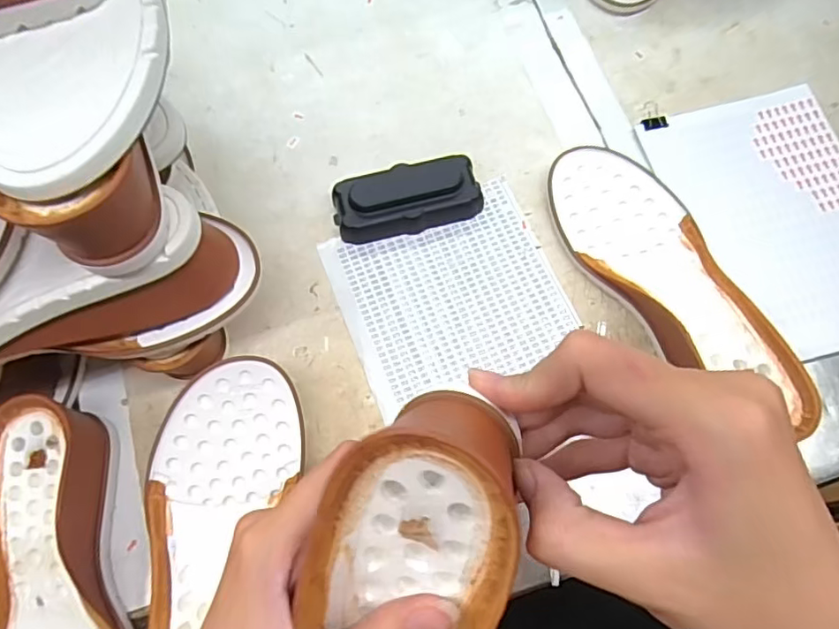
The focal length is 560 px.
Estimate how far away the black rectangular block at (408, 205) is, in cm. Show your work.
Edge pixels: (334, 223), (478, 182)
True span ≈ 11.2 cm
Apparent span = sqrt((478 - 334)^2 + (223 - 182)^2) = 150 px
Distance = focal length * true span / apparent span = 560 * 11.2 / 150 = 41.8 cm
